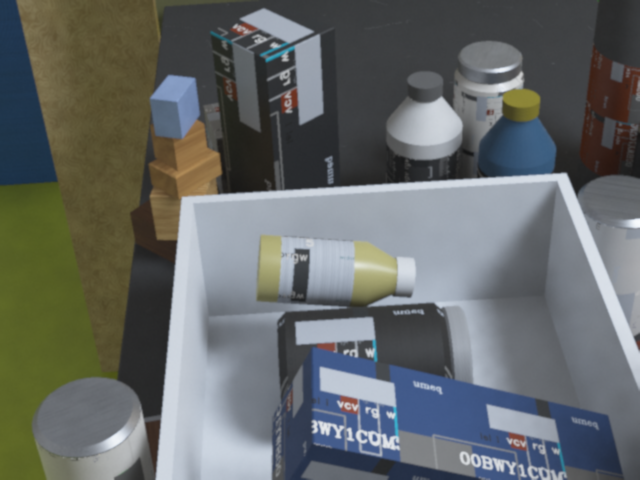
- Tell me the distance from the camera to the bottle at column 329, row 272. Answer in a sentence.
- The picture puts the bottle at column 329, row 272 at a depth of 0.779 m.
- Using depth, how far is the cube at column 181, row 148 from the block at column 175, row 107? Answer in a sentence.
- The 3D distance between the cube at column 181, row 148 and the block at column 175, row 107 comes to 0.042 m.
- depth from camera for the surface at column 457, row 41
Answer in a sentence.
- The surface at column 457, row 41 appears at a camera distance of 1.282 m.
